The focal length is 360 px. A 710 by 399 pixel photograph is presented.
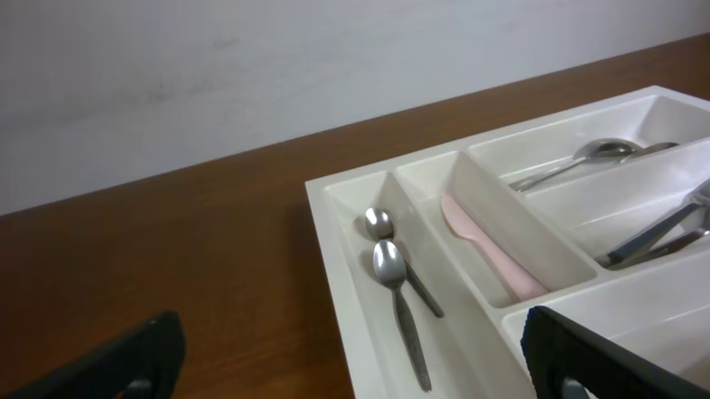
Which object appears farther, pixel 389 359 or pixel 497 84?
pixel 497 84

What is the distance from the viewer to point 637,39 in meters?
0.655

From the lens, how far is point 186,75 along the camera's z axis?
533 millimetres

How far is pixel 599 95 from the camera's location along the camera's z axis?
0.544 meters

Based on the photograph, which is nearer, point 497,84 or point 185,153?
point 185,153

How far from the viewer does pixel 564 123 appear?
403mm

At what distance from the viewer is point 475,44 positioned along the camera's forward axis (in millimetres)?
598

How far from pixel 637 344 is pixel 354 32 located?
0.508 meters

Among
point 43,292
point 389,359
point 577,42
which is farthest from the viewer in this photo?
point 577,42

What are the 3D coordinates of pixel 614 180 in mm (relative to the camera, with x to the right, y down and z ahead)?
(233, -19, 323)

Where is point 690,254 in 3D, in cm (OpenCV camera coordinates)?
(21.8, 3.5, 23.2)

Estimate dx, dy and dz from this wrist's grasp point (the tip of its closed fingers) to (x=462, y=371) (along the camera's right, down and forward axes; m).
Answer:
(0.073, 0.083, 0.148)

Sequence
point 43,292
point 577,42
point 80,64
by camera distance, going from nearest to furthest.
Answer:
point 43,292 → point 80,64 → point 577,42

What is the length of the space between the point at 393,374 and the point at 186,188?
1.392 feet

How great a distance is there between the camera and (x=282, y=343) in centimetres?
28.8

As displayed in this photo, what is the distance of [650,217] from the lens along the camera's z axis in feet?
1.061

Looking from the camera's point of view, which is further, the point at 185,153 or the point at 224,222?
the point at 185,153

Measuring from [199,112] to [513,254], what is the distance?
493 millimetres

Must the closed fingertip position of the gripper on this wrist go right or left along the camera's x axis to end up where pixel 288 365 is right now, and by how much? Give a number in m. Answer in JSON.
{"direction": "left", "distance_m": 0.050}

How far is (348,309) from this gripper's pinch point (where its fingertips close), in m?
0.155

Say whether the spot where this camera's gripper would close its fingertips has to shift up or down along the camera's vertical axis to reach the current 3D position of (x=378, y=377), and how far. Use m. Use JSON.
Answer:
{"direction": "down", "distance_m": 0.066}

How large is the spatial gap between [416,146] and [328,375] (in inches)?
13.49

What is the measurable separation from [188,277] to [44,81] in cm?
38.2

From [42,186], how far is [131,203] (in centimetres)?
17.5

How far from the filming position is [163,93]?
0.539 m

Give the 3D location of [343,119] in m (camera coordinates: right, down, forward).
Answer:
(-0.022, -0.139, 0.617)

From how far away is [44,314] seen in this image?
36.6 centimetres
